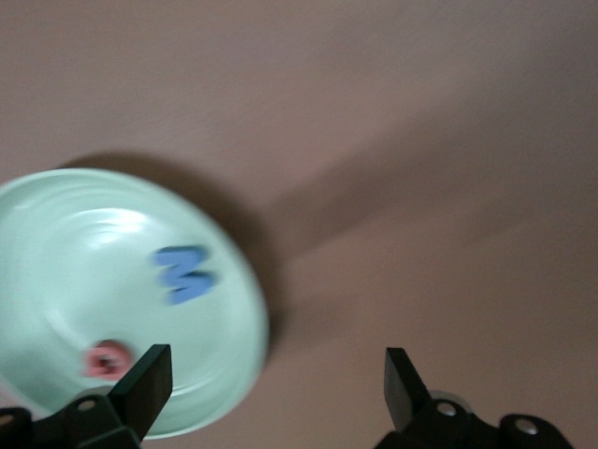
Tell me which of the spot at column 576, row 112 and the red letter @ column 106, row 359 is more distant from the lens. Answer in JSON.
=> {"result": "red letter @ column 106, row 359"}
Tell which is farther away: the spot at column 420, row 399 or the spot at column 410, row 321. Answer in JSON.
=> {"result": "spot at column 410, row 321"}
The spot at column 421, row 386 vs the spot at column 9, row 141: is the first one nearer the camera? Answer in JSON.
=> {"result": true}
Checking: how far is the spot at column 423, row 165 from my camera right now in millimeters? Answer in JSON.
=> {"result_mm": 214}
